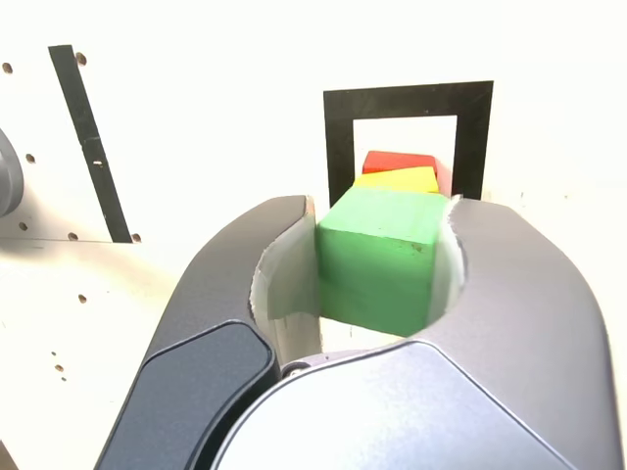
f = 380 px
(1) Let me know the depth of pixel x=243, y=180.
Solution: 0.272 metres.
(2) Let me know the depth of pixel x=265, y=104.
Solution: 0.245 metres.
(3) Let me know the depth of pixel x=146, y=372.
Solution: 0.067 metres.
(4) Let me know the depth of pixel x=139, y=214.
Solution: 0.304 metres.
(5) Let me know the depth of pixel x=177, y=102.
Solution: 0.258 metres.
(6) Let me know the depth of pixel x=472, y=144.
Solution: 0.229 metres.
